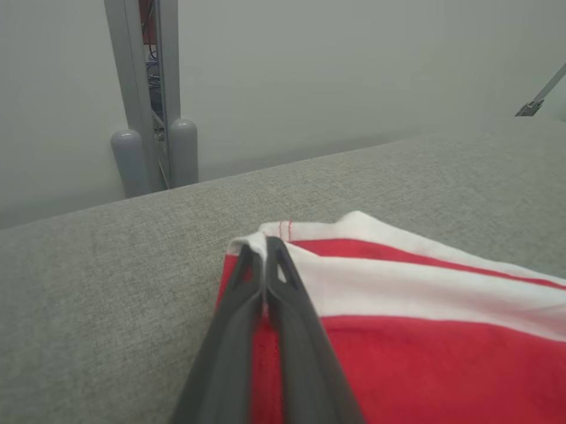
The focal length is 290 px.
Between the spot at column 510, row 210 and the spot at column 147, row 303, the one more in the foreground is the spot at column 147, row 303.
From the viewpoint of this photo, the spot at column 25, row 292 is 4 inches away.
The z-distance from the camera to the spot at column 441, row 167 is 9 inches.
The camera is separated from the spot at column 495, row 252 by 7 inches.
